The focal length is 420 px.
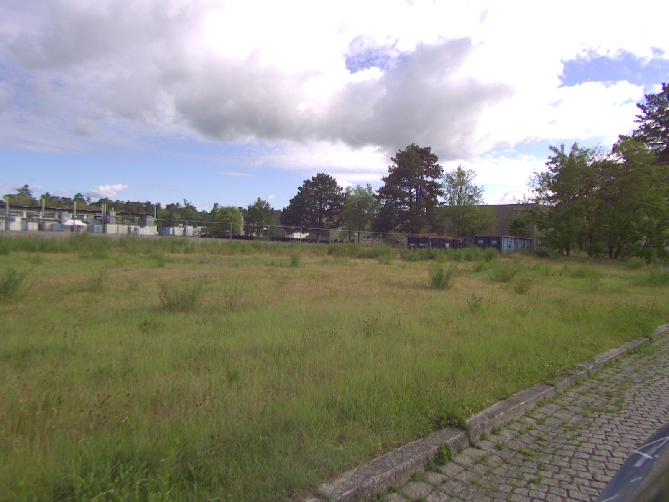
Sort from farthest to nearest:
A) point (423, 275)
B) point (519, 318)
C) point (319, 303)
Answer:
1. point (423, 275)
2. point (319, 303)
3. point (519, 318)

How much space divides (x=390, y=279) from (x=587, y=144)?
31.5 meters

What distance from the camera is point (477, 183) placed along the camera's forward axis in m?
73.2

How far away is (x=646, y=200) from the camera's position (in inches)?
1285

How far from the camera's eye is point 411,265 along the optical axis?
21.0 meters

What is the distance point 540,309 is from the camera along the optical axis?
920 centimetres

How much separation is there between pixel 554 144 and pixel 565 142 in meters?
1.34

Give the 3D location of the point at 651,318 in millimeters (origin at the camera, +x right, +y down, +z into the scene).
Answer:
(5840, 1191, 7986)

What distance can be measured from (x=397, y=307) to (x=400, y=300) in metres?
1.03

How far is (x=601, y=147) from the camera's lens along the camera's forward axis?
119ft

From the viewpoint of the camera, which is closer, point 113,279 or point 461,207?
point 113,279

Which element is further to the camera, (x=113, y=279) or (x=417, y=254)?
(x=417, y=254)

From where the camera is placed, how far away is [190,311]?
7217 mm

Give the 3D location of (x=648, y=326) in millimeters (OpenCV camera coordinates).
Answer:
(5557, 1276, 7663)

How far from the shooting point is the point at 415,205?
70559 millimetres

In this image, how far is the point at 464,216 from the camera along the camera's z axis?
71.5 meters

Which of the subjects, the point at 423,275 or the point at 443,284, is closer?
the point at 443,284

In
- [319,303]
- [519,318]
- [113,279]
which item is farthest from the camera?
[113,279]

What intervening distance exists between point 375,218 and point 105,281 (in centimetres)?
6613

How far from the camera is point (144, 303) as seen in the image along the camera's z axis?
753 centimetres

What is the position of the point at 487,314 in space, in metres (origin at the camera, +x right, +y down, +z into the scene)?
(2.91, 1.17, 8.09)

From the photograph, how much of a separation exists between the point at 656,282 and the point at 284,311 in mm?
14229

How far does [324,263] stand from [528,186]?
2870 cm
